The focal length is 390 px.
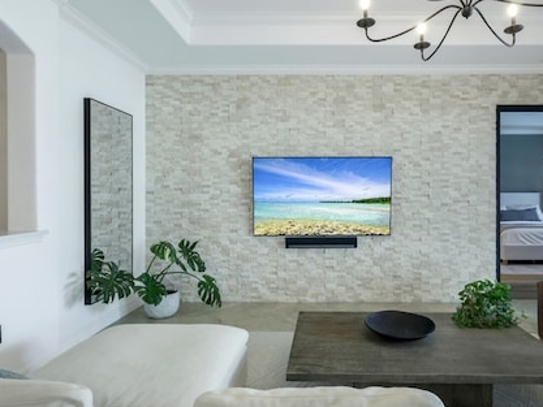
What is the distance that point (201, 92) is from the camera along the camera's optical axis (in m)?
4.45

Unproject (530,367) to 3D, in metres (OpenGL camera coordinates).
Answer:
(1.23, -0.78, -1.71)

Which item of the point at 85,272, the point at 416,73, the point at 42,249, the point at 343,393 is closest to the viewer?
the point at 343,393

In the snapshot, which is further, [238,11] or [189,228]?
[189,228]

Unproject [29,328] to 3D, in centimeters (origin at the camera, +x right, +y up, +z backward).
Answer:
(-148, -77, -263)

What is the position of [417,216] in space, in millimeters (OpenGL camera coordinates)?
(1636, -145, -4172)

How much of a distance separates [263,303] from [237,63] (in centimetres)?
263

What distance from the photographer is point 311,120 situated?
427cm

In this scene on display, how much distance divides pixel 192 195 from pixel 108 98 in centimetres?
127

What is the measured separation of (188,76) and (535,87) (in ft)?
12.7

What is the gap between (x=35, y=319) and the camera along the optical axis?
2.70m

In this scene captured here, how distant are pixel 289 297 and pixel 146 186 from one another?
202 centimetres

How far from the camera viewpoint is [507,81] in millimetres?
4010

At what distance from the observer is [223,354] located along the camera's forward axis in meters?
1.95

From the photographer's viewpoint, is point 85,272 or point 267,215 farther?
point 267,215

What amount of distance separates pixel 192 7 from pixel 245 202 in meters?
1.97

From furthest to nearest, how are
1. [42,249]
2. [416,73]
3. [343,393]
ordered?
[416,73] → [42,249] → [343,393]

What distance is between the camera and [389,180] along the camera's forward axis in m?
4.13

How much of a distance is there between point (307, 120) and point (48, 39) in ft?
7.84

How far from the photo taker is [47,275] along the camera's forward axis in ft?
9.28

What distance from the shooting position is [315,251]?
4.36 meters

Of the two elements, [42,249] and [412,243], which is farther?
[412,243]

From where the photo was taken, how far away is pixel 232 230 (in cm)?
443
